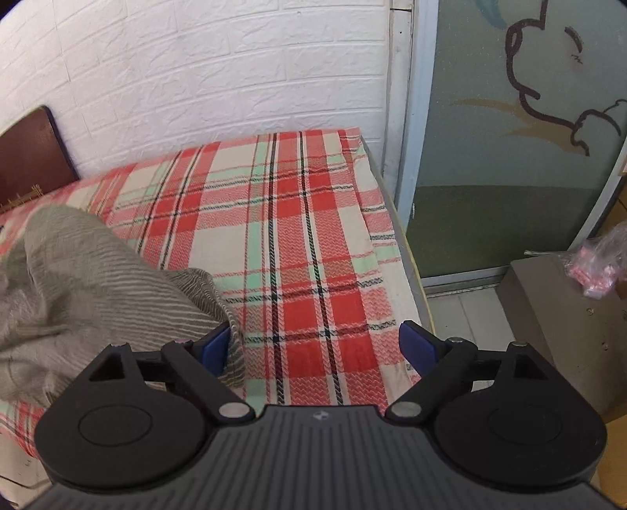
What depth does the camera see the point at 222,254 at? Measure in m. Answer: 0.345 m
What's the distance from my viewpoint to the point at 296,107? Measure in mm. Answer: 544 mm
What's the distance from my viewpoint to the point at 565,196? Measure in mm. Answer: 723 mm
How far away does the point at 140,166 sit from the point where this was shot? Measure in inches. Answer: 20.1 in
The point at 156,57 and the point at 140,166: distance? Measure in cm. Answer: 23.5 cm
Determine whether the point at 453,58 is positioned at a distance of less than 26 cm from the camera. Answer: no
